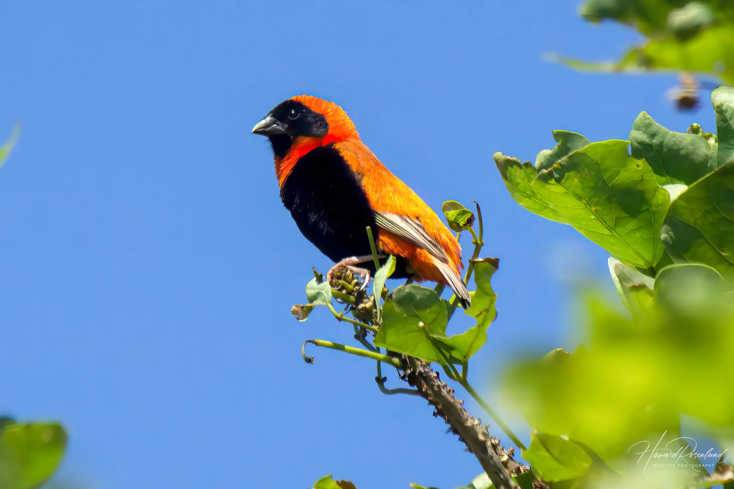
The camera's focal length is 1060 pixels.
How far off is the orange and black bird at pixel (354, 197) from whoever took this picture? Answer: I'd say 40.4 cm.
How far off is point (601, 150) from whoever took this picture? Answer: I'd say 22.1 cm.
How far off is point (631, 185) from whoever took this picture? Answer: I'd say 22.2 cm.
How far off is point (538, 399) from whoever took this picture? Answer: I'd say 17.7 cm.
How far off is point (702, 354) from whoever took this picture? Answer: I'd say 17.4 cm.
If I drew a straight line from point (601, 150) to the orange and black bird at pixel (354, 197), how long would it be? Answer: Around 19.1 cm.
